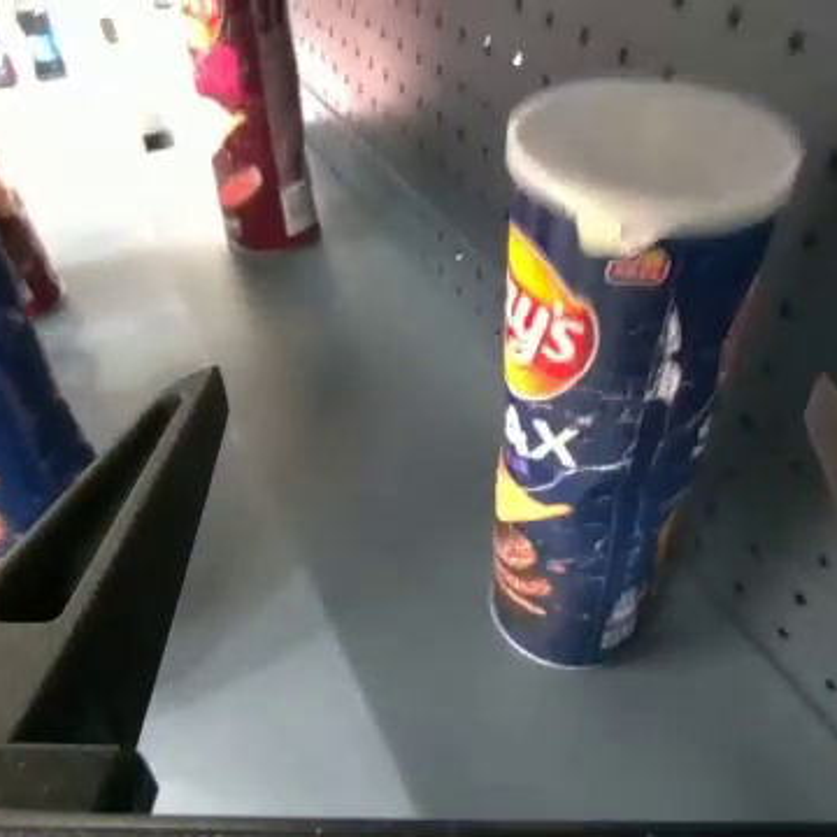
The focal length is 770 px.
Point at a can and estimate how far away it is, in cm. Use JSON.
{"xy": [242, 54], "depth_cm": 43.4}
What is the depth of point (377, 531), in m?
0.334
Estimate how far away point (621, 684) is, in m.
0.279
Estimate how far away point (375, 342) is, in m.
0.424
